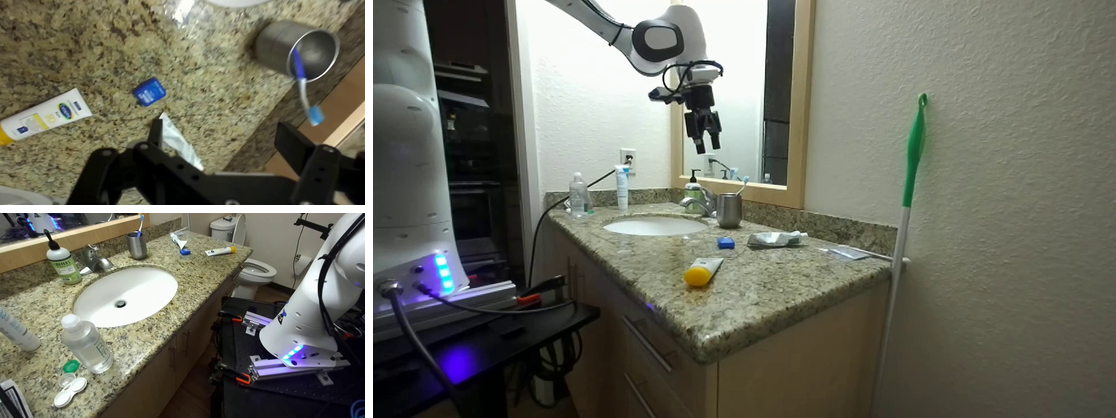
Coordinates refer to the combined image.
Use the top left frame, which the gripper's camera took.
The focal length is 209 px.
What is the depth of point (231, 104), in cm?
44.8
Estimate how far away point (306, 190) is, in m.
0.08
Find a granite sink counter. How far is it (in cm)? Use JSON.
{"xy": [94, 57], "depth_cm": 35.0}
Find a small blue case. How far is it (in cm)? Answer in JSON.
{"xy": [149, 92], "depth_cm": 38.0}
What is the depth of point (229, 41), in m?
0.38
